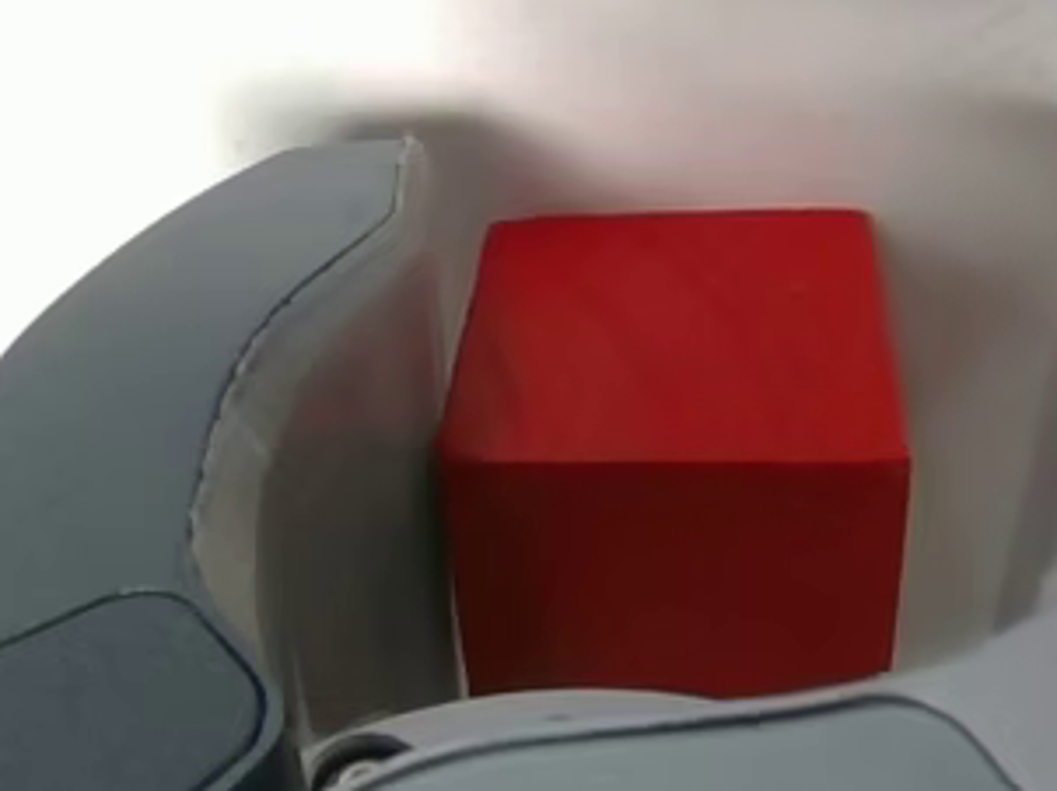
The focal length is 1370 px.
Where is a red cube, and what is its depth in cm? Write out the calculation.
Position in the image: (677, 439)
Edges: (442, 453), (908, 453)
Apparent span = 908 − 442 = 466 px
True span ≈ 3.7 cm
Distance from the camera = focal length × true span ÷ apparent span = 1370 × 3.7 ÷ 466 = 10.9 cm
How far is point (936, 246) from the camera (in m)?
0.14
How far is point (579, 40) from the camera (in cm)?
13.4
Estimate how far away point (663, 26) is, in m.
0.13
